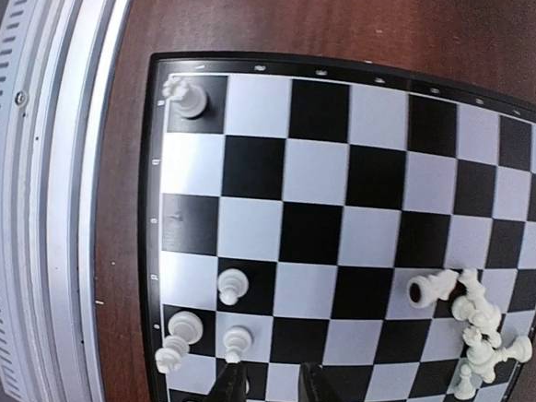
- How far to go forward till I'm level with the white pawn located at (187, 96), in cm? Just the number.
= 8.5
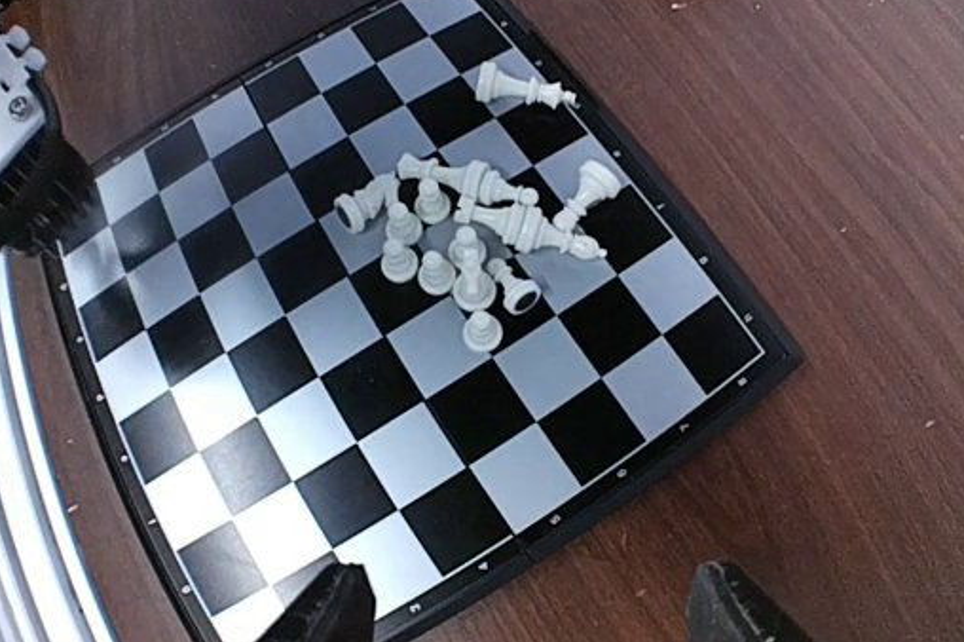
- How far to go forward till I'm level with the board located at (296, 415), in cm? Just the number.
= 13.7
